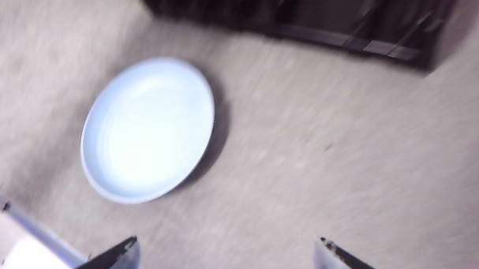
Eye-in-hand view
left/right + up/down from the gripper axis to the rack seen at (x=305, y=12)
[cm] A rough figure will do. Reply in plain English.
To center the rack seen at (x=305, y=12) on the tool axis, the gripper moves 9 centimeters right and 10 centimeters up.

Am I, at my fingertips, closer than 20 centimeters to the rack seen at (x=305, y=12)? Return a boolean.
False

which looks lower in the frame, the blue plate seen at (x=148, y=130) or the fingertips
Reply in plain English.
In the frame, the fingertips appear lower than the blue plate seen at (x=148, y=130).

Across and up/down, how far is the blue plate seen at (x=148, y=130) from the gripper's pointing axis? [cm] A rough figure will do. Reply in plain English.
The gripper should go 11 centimeters left and 4 centimeters down.

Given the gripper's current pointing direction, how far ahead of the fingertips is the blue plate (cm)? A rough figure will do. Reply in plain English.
Something like 36 centimeters.

